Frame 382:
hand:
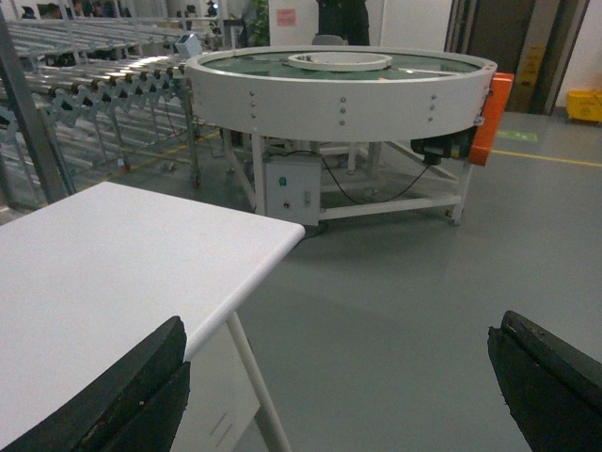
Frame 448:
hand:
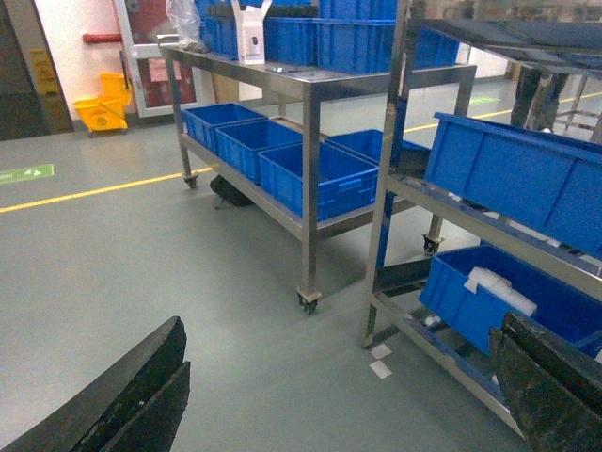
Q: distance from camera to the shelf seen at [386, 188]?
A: 1035 millimeters
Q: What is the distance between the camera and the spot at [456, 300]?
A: 1091 millimeters
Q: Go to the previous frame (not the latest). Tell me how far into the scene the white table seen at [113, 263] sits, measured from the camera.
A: 569 millimeters
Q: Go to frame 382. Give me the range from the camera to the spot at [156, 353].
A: 82 millimeters
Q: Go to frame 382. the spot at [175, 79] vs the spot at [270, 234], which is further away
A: the spot at [175, 79]
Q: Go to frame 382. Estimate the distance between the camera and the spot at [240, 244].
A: 606 millimeters
